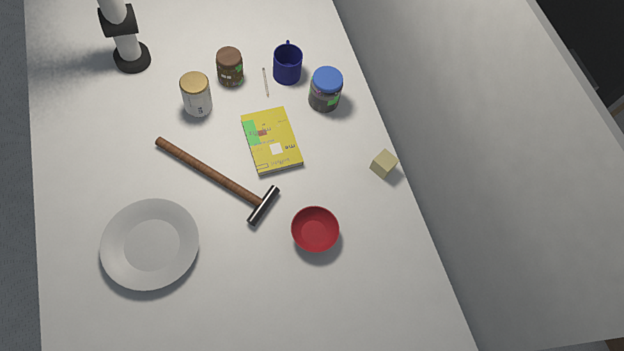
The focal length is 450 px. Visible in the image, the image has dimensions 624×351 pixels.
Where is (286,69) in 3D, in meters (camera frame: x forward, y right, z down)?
(1.223, -0.069, -0.287)

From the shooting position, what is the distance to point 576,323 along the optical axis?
3.174ft

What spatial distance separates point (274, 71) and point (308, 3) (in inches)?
12.71

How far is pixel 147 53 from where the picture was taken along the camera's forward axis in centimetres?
124.7

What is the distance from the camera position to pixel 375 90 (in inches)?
68.92

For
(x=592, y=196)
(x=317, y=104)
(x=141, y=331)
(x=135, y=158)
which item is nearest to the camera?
(x=592, y=196)

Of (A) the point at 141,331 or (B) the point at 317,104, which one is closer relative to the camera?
(A) the point at 141,331

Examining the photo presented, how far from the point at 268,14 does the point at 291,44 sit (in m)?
0.220

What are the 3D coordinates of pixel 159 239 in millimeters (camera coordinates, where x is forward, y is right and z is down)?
(1056, -357, 151)

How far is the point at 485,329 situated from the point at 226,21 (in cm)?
120.4

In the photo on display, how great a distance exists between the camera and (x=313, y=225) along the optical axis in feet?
3.643

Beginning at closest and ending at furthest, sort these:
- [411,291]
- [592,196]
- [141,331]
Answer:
[592,196], [141,331], [411,291]

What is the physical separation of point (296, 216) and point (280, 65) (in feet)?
1.376

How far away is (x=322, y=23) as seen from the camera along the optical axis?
140.6 centimetres

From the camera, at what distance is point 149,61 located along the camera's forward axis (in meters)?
1.258

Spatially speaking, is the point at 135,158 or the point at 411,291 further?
the point at 135,158

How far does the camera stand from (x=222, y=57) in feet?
3.899

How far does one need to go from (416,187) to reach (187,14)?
0.937 metres

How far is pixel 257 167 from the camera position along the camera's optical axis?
1143 millimetres

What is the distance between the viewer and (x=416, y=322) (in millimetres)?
1039

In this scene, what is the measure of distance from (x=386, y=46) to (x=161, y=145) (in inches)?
33.61

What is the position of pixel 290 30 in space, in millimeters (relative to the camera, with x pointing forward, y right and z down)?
(1381, -67, -444)
